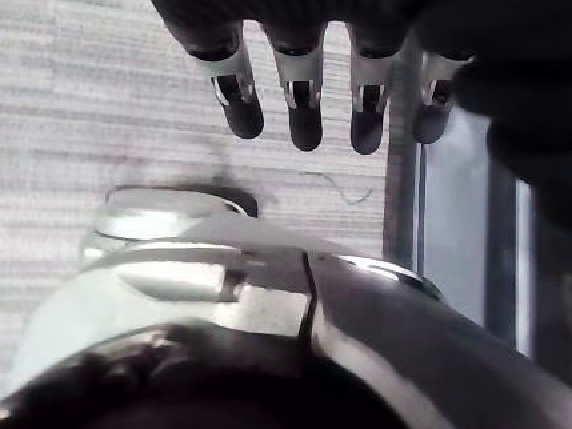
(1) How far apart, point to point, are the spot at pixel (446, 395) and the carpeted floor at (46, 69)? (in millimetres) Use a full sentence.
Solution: The distance from the spot at pixel (446, 395) to the carpeted floor at (46, 69) is 652 mm.
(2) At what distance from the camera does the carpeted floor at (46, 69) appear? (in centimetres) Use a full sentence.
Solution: The estimated depth of the carpeted floor at (46, 69) from the camera is 59 cm.
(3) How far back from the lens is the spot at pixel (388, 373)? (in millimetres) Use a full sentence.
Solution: The distance between the lens and the spot at pixel (388, 373) is 79 mm.
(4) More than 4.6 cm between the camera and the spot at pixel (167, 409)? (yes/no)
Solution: Yes.
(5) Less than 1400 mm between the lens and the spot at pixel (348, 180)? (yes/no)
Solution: Yes.
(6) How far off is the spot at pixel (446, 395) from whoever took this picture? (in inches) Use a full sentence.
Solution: The distance between the lens and the spot at pixel (446, 395) is 3 in.
